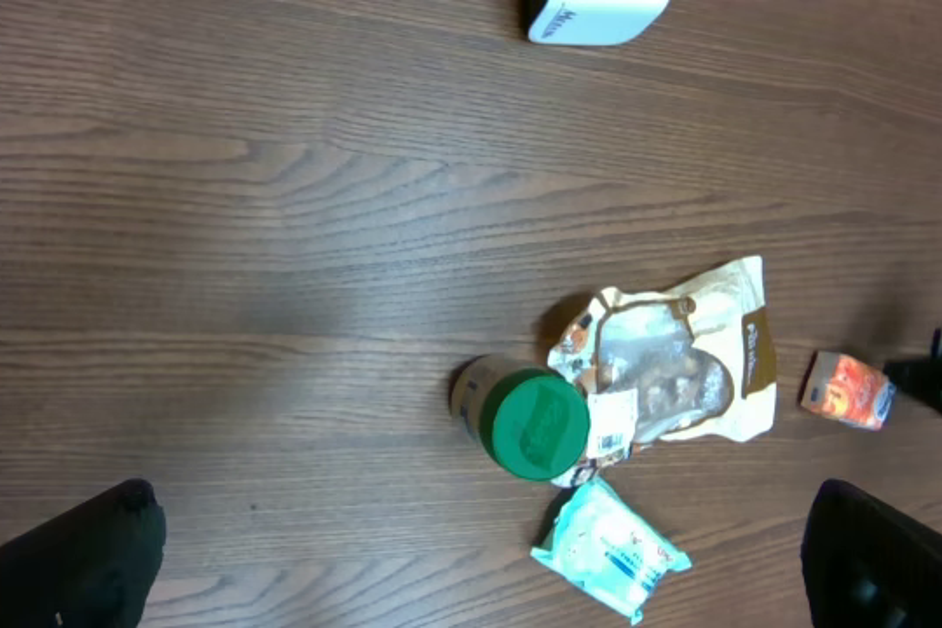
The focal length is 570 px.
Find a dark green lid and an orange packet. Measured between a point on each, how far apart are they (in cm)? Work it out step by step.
Dark green lid: at (536, 424), depth: about 33.8 cm
Orange packet: at (850, 389), depth: about 48.6 cm
Gap across the image: about 29.5 cm
Depth gap = 48.6 - 33.8 = 14.8 cm
Straight-line distance = sqrt(gap across the image^2 + depth gap^2) = sqrt(29.5^2 + 14.8^2) = 33.0 cm
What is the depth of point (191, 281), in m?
0.353
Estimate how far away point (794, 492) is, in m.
0.517
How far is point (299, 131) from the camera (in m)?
0.365
